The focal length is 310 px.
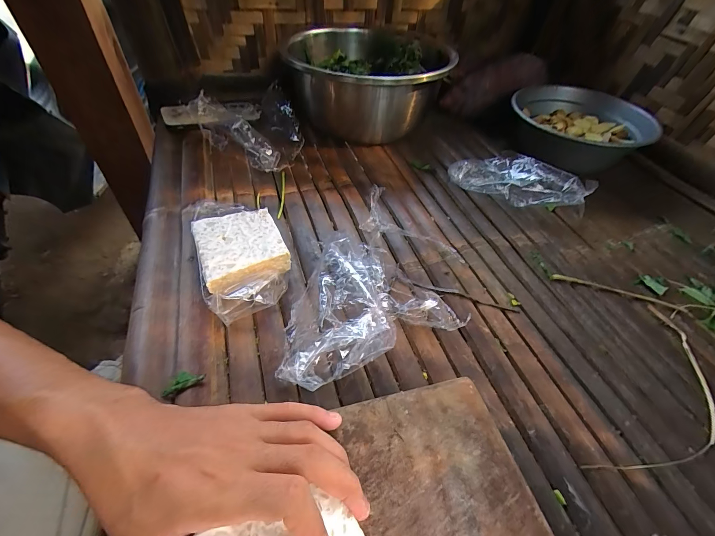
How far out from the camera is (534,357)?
12.78 inches

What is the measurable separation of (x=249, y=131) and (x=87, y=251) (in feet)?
3.047

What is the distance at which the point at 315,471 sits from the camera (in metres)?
0.180

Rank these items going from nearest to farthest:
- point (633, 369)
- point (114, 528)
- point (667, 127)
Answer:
point (114, 528)
point (633, 369)
point (667, 127)

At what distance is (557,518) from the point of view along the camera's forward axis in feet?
0.782

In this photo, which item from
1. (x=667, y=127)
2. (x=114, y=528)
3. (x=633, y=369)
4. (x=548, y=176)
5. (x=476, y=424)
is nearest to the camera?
(x=114, y=528)

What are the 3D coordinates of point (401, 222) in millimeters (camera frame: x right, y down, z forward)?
(63, -65, 443)

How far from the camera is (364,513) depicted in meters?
0.191

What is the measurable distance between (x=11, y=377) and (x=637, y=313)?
0.579m

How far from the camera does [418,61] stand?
1.865 ft

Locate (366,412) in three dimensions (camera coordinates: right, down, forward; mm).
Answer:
(7, 113, 241)

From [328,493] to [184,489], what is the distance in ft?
0.267

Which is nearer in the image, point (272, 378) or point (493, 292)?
point (272, 378)

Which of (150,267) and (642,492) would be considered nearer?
(642,492)

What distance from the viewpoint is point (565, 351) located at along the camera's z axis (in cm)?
33.4

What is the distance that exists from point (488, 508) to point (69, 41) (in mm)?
924

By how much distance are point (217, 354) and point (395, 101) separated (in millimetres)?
464

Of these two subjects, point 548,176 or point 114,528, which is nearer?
point 114,528

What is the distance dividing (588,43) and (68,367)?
3.337 feet

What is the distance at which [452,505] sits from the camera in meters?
0.215

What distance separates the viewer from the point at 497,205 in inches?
19.29

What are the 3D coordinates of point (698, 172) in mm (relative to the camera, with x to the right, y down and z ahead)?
(595, -167, 540)

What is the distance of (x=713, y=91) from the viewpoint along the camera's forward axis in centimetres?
50.4
